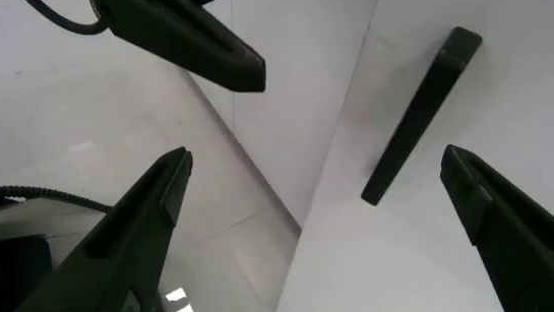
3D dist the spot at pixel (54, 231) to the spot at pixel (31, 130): 447 millimetres
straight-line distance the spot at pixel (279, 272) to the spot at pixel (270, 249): 61 millimetres
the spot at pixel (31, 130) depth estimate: 873 millimetres
